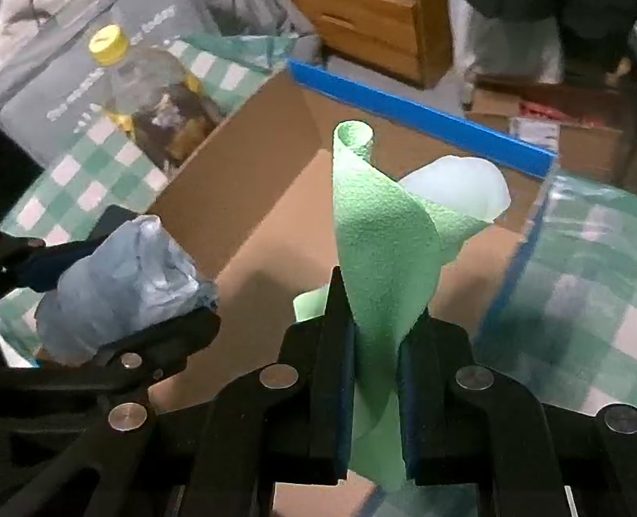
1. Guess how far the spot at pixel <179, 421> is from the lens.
3.2 inches
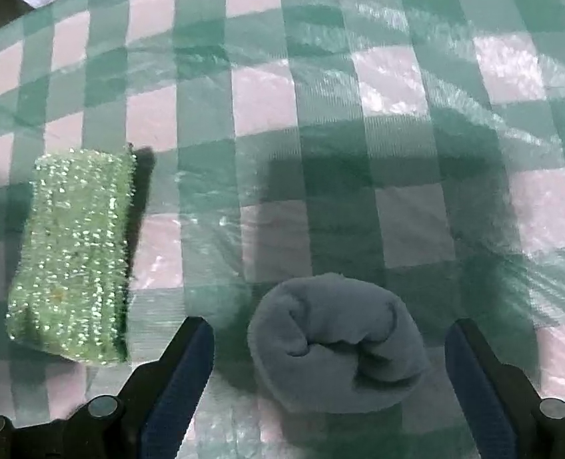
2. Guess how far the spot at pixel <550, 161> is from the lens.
5.9 inches
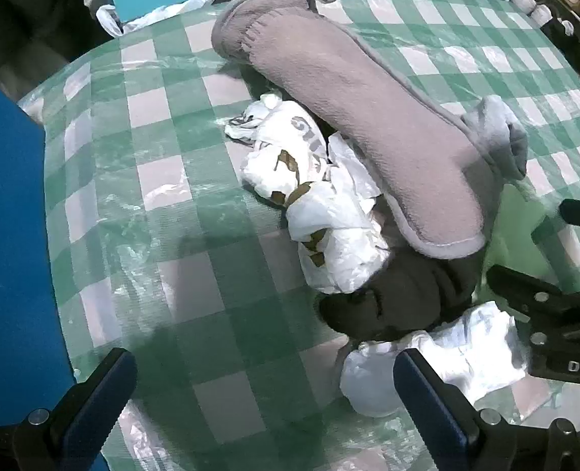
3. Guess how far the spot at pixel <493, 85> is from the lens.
9.4 inches
